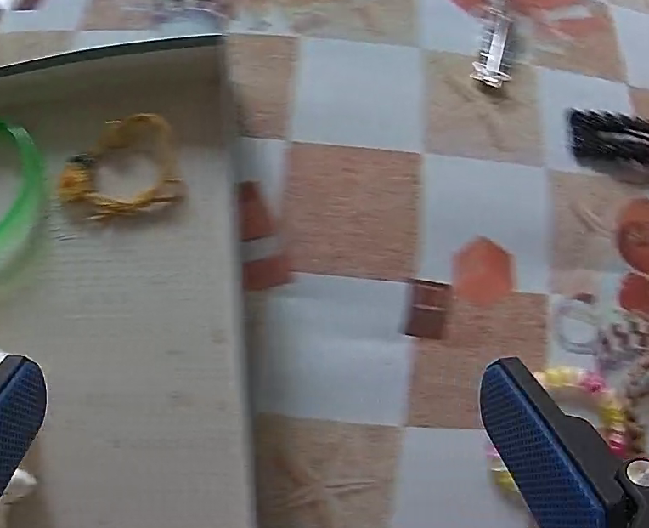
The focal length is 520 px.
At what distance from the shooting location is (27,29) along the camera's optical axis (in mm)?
262

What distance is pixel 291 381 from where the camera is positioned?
0.225 meters

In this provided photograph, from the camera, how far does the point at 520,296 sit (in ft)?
0.777

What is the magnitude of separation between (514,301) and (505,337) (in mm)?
18

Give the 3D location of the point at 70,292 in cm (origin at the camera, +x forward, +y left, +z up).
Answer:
(22.3, 11.7, -1.5)

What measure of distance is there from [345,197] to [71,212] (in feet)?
0.434

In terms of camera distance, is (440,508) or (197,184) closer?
(440,508)

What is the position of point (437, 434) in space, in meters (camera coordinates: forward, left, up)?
(0.221, -0.051, -0.076)

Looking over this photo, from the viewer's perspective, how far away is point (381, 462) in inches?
8.58

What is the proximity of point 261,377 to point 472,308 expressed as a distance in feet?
0.327

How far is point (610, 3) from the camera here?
0.282 meters

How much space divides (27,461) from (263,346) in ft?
0.410

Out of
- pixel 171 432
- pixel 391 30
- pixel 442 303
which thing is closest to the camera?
pixel 171 432

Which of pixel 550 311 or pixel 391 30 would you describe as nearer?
pixel 550 311

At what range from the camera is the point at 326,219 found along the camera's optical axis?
242mm

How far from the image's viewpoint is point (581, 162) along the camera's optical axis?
0.254 metres

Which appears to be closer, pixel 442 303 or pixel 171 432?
pixel 171 432

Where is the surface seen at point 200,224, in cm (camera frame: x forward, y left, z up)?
(23.4, 5.7, 1.8)

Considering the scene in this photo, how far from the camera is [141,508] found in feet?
0.669

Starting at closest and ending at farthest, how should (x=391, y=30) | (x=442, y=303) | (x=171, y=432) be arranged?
(x=171, y=432), (x=442, y=303), (x=391, y=30)

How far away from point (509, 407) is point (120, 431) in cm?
17.3

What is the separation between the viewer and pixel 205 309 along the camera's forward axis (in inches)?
8.90

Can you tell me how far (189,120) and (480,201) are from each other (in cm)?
14.8
